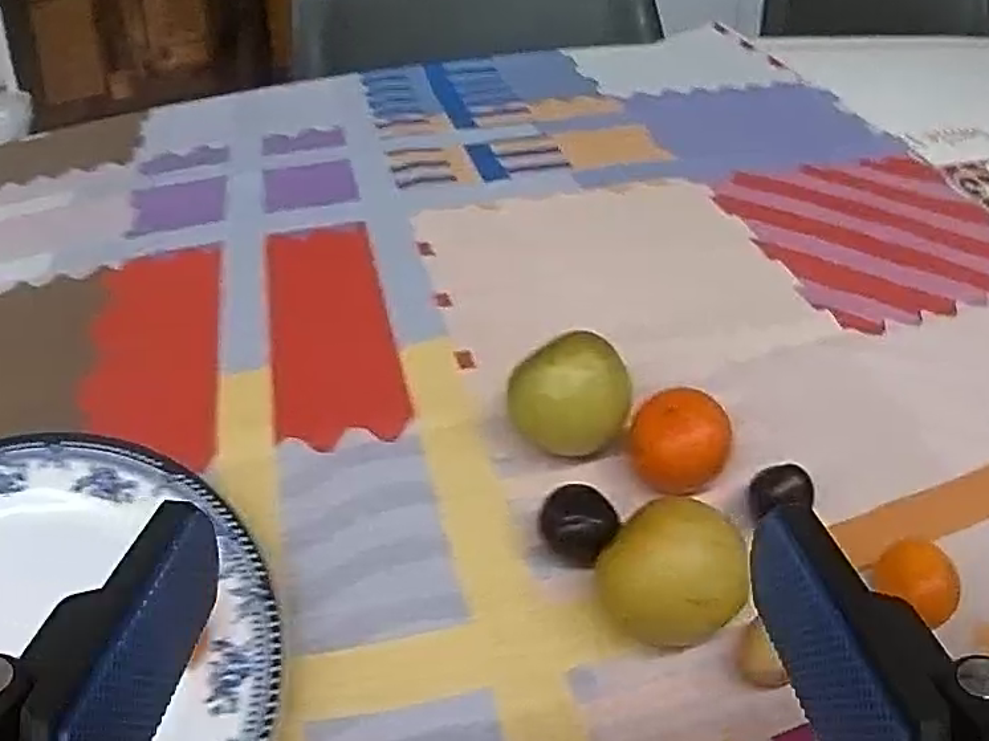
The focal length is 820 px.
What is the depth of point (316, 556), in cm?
29.0
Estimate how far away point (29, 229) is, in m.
0.49
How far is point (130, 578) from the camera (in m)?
0.09
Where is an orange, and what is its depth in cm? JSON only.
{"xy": [680, 435], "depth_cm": 29.7}
